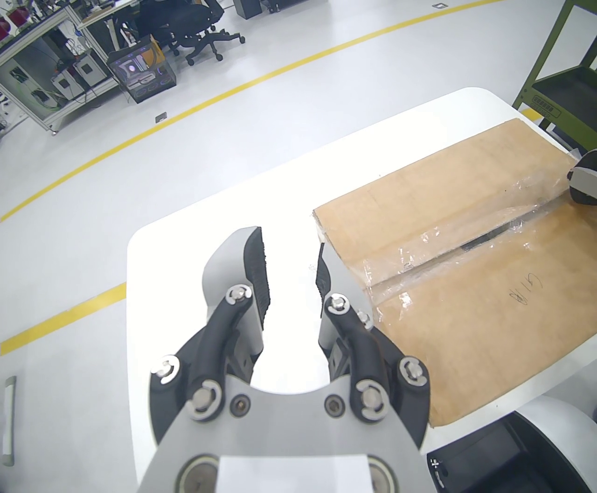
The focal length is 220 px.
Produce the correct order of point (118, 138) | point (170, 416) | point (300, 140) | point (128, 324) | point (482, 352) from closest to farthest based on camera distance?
1. point (170, 416)
2. point (482, 352)
3. point (128, 324)
4. point (300, 140)
5. point (118, 138)

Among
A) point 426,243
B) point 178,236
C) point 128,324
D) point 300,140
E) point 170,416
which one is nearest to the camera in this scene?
point 170,416

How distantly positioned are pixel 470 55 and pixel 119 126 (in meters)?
3.089

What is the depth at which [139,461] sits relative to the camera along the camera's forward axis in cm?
33.7

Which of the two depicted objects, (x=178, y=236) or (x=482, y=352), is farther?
(x=178, y=236)

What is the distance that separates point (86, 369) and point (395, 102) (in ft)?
7.926

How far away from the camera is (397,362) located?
76 millimetres

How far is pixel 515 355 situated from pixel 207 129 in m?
2.039

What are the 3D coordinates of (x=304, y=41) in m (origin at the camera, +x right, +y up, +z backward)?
(0.140, 1.982, -2.032)

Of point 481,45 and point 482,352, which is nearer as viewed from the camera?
point 482,352

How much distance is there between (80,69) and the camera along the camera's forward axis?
2.085 m

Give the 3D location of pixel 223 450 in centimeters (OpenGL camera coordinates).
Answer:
(-1.6, -4.8, -5.0)

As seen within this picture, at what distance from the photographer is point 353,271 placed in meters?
0.238

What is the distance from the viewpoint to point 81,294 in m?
1.300

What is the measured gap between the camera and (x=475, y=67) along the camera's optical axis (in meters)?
1.449

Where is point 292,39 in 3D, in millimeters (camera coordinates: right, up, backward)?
(24, 2067, -2098)

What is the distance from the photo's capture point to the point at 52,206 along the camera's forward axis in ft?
5.741

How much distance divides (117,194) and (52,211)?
2.278 feet

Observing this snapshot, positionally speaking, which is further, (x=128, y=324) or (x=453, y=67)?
(x=453, y=67)

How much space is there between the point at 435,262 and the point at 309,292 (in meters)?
0.223

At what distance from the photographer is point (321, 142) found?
1402 mm

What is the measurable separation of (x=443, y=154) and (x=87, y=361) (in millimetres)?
1691

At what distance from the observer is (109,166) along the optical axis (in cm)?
179.2
